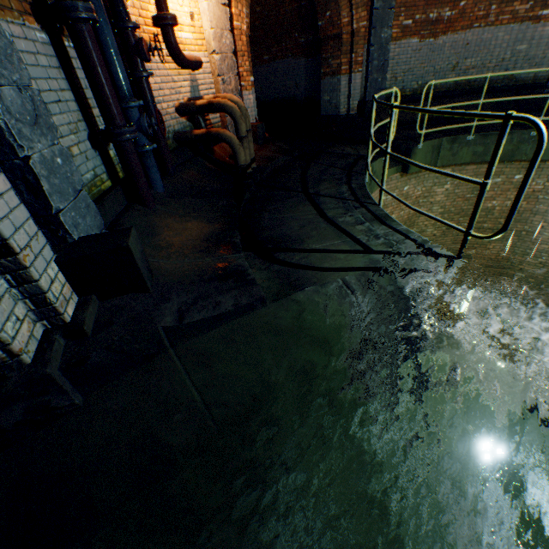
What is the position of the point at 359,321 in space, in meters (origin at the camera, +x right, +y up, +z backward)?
(0.70, -0.38, -2.24)

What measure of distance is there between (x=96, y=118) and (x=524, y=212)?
10.4 m

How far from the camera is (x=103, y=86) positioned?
2.80m

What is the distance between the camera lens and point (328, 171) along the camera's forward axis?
213 inches

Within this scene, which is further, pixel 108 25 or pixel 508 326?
pixel 508 326

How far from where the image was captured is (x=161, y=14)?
402 cm

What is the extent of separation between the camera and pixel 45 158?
1.96 m

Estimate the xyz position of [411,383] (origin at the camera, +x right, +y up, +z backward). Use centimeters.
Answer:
(95, -76, -190)

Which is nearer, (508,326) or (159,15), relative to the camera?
(159,15)

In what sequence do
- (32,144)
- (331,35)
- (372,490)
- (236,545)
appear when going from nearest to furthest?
(236,545), (372,490), (32,144), (331,35)

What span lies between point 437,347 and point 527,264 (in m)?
9.07

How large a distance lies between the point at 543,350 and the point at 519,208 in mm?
5124

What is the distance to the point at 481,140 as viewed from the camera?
694cm

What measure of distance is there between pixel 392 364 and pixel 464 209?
8.41m

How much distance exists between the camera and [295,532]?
1.34 meters

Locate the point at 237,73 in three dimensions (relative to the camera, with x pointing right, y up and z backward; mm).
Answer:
(-874, 4712, -6430)

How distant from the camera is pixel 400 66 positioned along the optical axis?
879 centimetres

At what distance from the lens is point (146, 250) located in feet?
9.25

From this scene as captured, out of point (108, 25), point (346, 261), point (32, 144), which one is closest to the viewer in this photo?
point (32, 144)

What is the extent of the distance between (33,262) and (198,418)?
1382mm

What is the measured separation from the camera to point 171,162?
4.43 meters

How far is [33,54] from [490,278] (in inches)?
468
